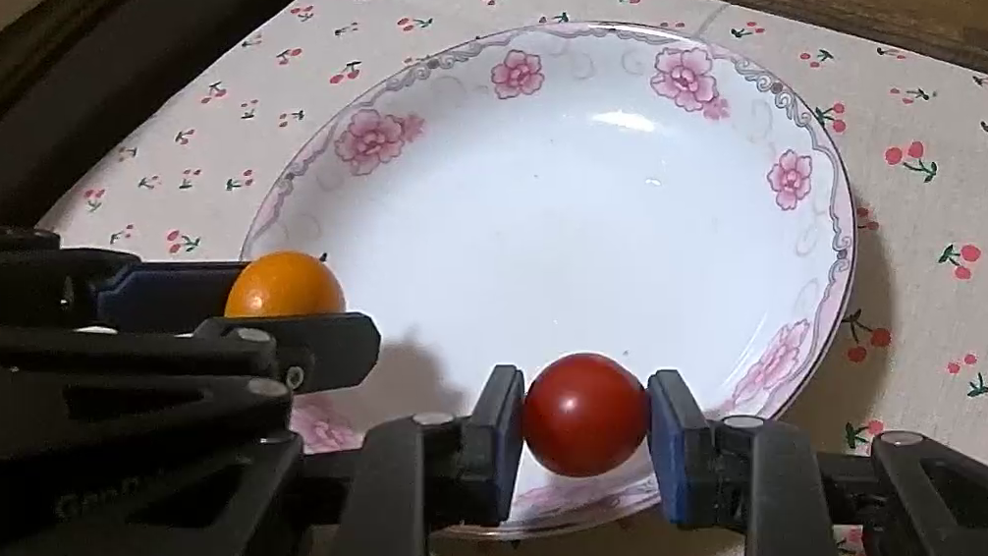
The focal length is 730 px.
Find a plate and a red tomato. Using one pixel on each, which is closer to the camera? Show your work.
Plate: pixel (533, 195), depth: about 25.1 cm
Red tomato: pixel (587, 414), depth: about 13.1 cm
Comparison: 13.1 < 25.1
Closer: red tomato
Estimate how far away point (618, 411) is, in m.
0.133
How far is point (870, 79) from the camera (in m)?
0.260
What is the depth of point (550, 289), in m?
0.225
